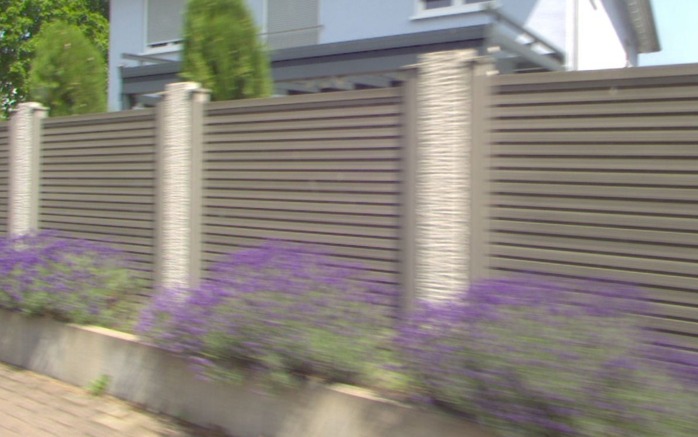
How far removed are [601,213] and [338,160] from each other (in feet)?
5.45

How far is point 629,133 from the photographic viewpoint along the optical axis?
270 centimetres

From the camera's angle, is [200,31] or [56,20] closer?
[200,31]

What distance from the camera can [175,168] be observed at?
15.1ft

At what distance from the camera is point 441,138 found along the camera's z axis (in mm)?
3243

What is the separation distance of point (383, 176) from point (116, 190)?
270 centimetres

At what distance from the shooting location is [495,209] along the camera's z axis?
10.2 ft

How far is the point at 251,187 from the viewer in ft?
13.7

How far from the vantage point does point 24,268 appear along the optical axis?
4.48m

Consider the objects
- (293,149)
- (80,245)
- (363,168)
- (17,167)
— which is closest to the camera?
(363,168)

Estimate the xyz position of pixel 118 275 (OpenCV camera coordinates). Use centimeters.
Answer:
(-181, 42, 476)

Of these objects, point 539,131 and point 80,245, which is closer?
point 539,131

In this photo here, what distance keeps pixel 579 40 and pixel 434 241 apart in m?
5.96

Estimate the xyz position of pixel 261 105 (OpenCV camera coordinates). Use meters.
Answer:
(-0.61, -0.77, 4.08)

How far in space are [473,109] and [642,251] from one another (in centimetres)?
113

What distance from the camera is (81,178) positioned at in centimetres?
544

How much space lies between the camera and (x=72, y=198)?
5.52m

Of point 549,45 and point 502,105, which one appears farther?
point 549,45

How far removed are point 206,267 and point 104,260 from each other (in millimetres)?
784

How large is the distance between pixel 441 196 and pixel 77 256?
2.93m

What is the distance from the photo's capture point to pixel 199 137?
447cm

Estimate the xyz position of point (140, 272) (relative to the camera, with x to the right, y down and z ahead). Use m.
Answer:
(-1.68, 0.41, 4.84)

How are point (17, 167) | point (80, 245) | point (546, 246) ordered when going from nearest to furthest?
point (546, 246)
point (80, 245)
point (17, 167)
